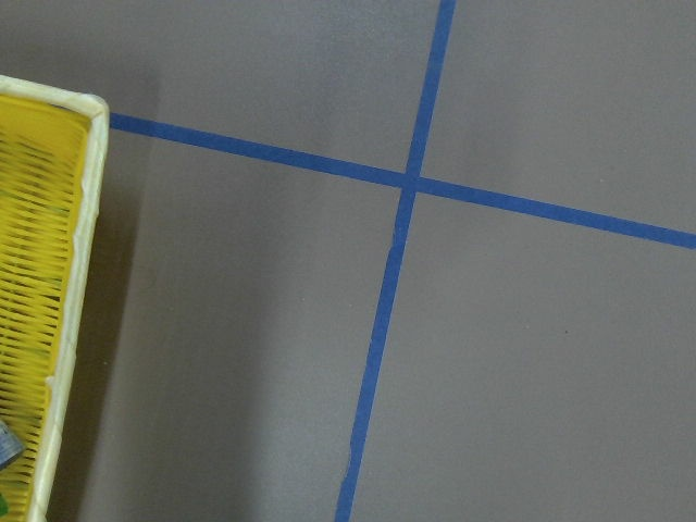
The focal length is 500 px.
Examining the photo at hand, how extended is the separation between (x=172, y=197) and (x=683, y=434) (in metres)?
0.397

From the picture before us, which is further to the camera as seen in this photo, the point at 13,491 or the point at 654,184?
the point at 654,184

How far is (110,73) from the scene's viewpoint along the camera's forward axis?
0.330 meters

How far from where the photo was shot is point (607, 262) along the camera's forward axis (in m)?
0.352

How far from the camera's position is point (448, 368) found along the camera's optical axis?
34.9cm

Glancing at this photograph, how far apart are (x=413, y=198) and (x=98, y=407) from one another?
256 mm

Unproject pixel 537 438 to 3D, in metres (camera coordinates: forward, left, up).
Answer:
(0.355, -0.134, -0.127)

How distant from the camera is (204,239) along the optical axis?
33.7cm

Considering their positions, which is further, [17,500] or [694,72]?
[694,72]

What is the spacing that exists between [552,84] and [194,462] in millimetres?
358

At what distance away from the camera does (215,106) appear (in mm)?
335

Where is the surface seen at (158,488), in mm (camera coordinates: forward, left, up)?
(342, 130, -157)

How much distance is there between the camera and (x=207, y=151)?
336 millimetres

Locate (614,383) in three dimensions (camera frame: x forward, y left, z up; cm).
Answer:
(35.6, -19.0, -8.8)

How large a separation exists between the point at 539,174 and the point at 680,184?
102mm

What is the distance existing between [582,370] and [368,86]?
0.248 m

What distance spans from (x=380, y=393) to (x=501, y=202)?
6.16 inches

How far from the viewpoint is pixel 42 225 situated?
31.1 cm

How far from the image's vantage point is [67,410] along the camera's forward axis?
33.6cm

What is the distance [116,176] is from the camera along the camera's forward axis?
0.333m

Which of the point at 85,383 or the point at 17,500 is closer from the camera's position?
the point at 17,500
